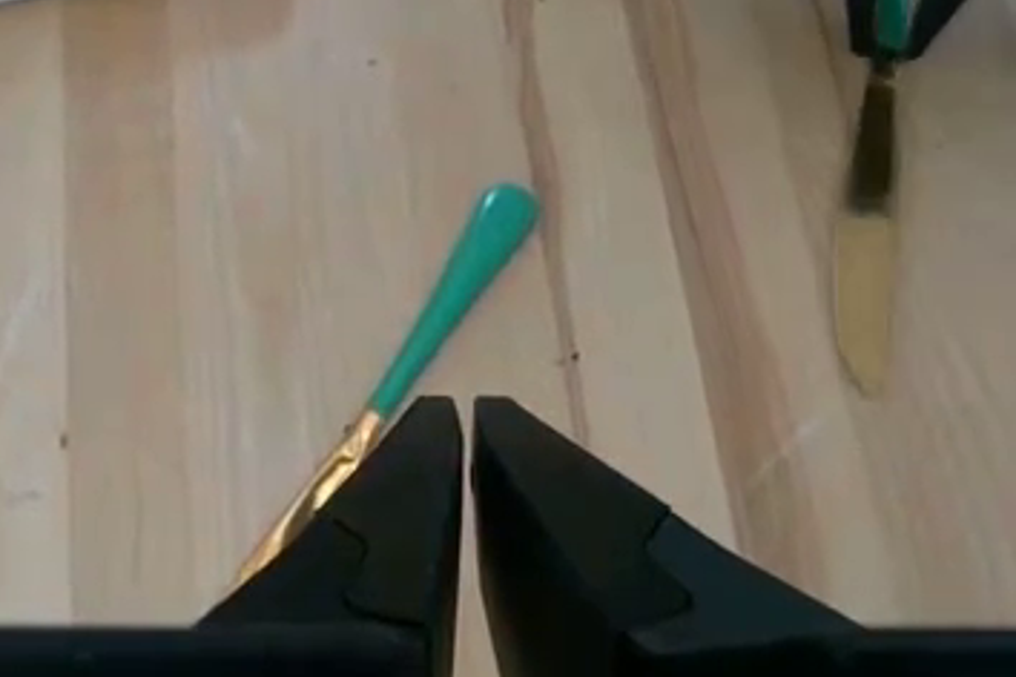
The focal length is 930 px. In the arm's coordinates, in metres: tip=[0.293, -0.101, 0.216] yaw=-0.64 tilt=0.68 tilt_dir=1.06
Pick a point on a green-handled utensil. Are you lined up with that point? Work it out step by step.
Green-handled utensil: at (503, 219)
Where the gripper would land, going straight down: (489, 545)
Offset right in the picture ≈ 0.009 m
Offset up in the picture ≈ 0.118 m
Picture right, in the arm's axes = (cos(yaw), sin(yaw)) = (cos(-0.64), sin(-0.64)) = (0.802, -0.597)
Picture up, in the arm's axes = (-sin(yaw), cos(yaw)) = (0.597, 0.802)
Move = offset right × picture right + offset up × picture up = 0.009 × (0.802, -0.597) + 0.118 × (0.597, 0.802) = (0.078, 0.089) m
Goal = tip + move = (0.293, -0.101) + (0.078, 0.089) = (0.371, -0.012) m
Length of the move = √(0.078² + 0.089²) = 0.118 m
Lined up (within 0.02 m)? 0.118 ≥ 0.02, so no
